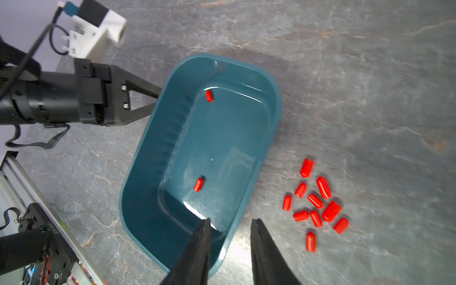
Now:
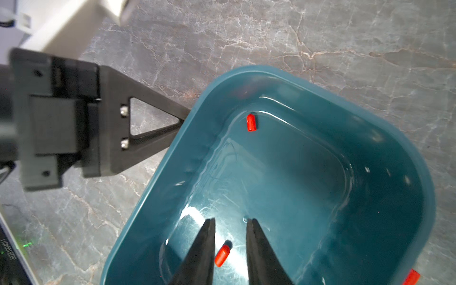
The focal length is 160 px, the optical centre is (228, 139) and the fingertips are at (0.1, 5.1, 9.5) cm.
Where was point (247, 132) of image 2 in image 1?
[207, 102]
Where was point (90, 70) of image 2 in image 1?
[105, 67]
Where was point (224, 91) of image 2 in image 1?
[182, 73]
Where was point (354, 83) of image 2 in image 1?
[268, 57]
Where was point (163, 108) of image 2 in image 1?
[146, 88]
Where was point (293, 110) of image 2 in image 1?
[232, 82]
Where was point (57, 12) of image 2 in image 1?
[87, 43]
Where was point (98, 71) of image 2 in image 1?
[109, 67]
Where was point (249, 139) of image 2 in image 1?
[208, 106]
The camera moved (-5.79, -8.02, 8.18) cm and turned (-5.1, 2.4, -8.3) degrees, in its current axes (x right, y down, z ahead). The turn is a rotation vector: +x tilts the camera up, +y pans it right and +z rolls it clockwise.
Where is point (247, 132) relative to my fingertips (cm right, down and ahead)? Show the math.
In image 1: (207, 102)
Lens distortion: small, but non-square pixels can throw off triangulation
Depth by eye ≈ 18.4 cm
Right of the camera ≈ 2.3 cm
Down from the camera ≈ -0.7 cm
From the fingertips = (right, down, depth) - fingertips = (2.3, -0.7, 18.4) - (0.1, 5.1, 9.5) = (2.2, -5.8, 8.9) cm
Between the fingers? no
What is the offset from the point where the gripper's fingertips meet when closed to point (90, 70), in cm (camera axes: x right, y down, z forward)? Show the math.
In image 1: (105, 67)
Lens distortion: small, but non-square pixels can throw off triangulation
Depth by eye ≈ 9.3 cm
Right of the camera ≈ -8.0 cm
Down from the camera ≈ -3.7 cm
From the fingertips = (right, down, depth) - fingertips = (-8.0, -3.7, 9.3) - (0.1, 5.1, 9.5) = (-8.1, -8.8, -0.2) cm
Between the fingers? no
